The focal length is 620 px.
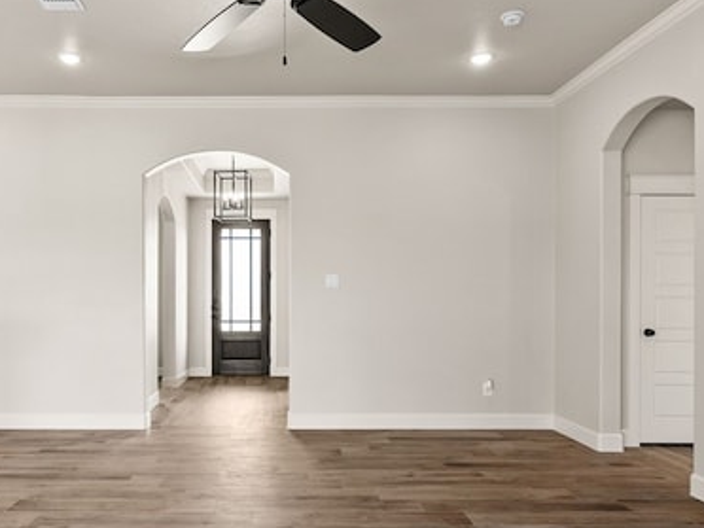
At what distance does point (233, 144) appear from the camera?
5384 millimetres

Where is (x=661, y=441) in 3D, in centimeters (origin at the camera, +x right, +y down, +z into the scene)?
(235, 139, 511)

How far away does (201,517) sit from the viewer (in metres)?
3.06

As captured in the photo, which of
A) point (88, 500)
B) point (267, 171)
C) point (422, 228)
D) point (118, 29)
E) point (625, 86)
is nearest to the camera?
point (88, 500)

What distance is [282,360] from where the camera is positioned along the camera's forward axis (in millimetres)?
9411

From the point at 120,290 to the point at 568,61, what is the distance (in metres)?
3.97

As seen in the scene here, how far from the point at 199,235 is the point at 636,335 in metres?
6.34

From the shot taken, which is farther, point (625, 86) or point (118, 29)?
point (625, 86)

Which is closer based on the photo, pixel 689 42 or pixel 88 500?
pixel 88 500

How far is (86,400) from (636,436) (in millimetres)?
4458

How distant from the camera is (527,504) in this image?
3522 mm

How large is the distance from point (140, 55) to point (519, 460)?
12.9 feet

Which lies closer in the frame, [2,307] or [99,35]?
[99,35]

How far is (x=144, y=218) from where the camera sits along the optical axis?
5284mm

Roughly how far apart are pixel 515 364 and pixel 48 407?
13.4ft

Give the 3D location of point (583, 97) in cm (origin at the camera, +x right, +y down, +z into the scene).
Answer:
(178, -129, 528)

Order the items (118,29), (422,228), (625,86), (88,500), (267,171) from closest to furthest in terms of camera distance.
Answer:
(88,500), (118,29), (625,86), (422,228), (267,171)

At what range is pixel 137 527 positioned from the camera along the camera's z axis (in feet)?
9.45

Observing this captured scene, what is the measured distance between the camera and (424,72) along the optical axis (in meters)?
5.01

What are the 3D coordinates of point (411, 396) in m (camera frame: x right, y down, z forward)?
(0.50, 1.16, 5.46)

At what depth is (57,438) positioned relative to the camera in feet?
15.3

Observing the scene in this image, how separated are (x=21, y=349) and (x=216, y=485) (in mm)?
2541

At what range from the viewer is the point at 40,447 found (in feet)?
14.3
